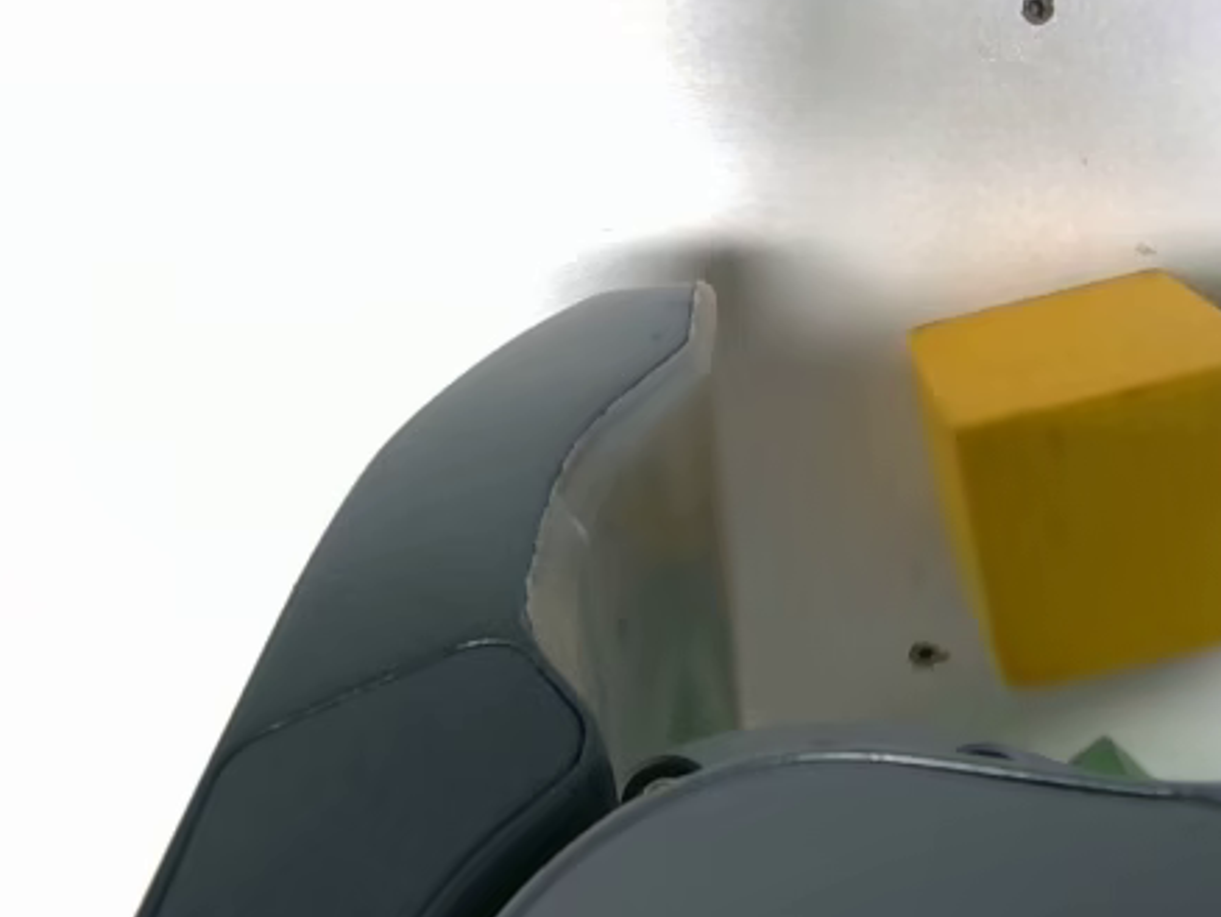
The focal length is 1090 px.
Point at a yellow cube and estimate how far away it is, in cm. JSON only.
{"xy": [1108, 475], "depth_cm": 13.2}
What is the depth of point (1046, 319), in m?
0.156
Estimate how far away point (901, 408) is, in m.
0.173
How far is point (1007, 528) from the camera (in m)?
0.135
